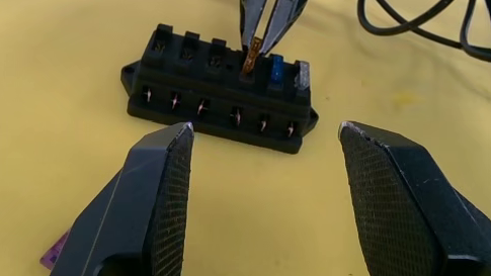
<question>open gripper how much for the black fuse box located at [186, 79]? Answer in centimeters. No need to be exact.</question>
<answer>To fit around the black fuse box located at [186, 79], the fingers should spread 5 cm.</answer>
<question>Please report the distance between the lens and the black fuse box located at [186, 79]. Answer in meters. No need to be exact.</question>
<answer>The black fuse box located at [186, 79] lies at roughly 0.20 m from the camera.</answer>
